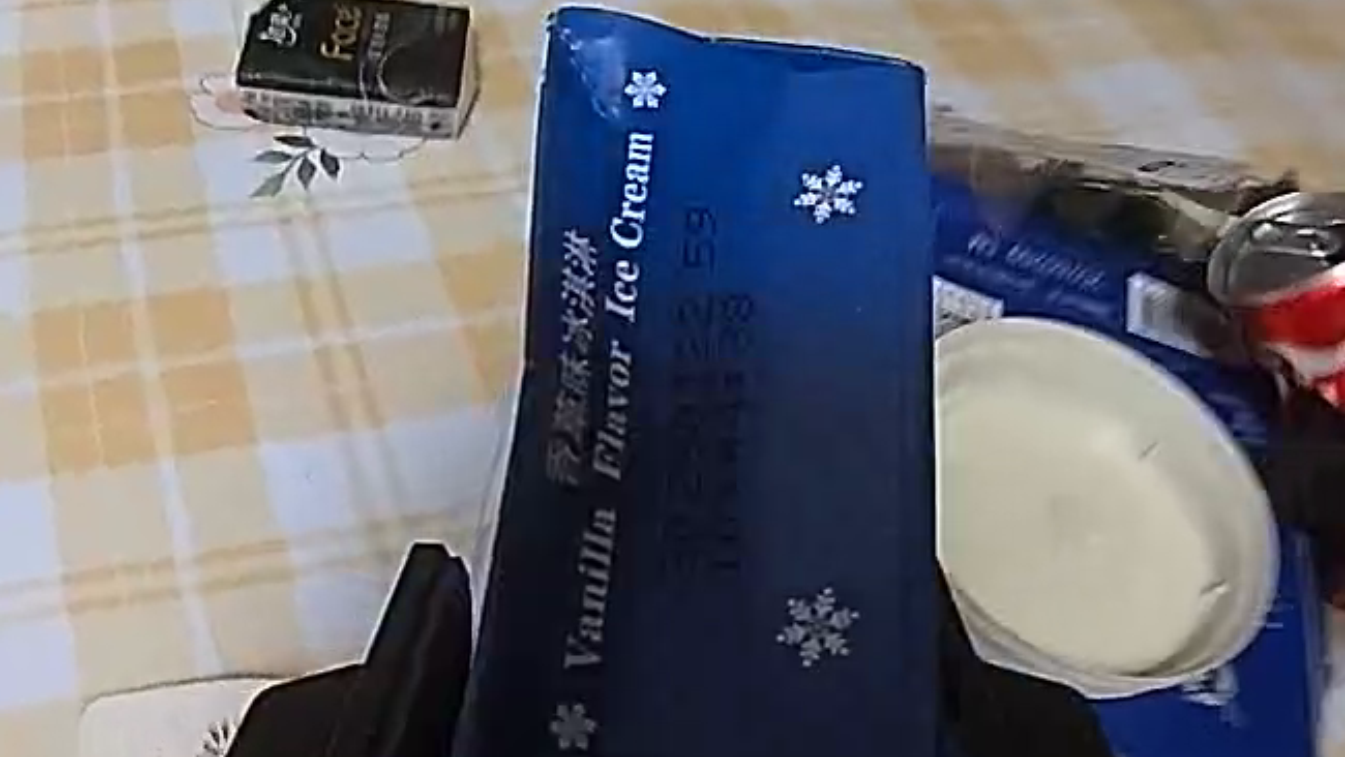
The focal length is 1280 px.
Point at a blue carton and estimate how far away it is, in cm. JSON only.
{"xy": [710, 702], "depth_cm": 9.0}
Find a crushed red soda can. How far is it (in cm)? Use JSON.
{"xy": [1319, 282], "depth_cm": 26.5}
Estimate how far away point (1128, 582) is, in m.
0.235
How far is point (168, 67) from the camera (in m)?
0.360
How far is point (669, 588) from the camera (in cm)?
9.4
